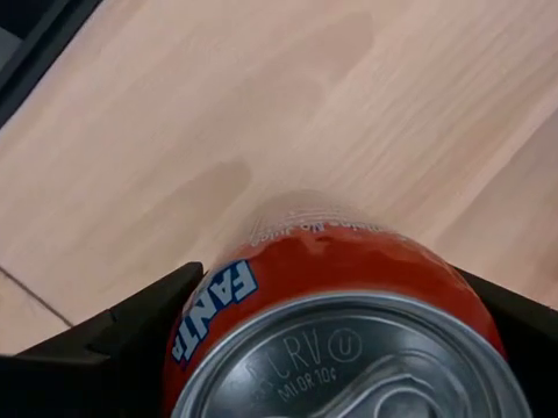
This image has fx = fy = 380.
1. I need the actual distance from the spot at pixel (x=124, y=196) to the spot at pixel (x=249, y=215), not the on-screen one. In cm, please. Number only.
6.1
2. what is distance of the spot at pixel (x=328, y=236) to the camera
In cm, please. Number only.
6.8
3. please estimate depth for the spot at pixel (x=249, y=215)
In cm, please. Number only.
18.9
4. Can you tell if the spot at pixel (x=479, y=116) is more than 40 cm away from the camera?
no
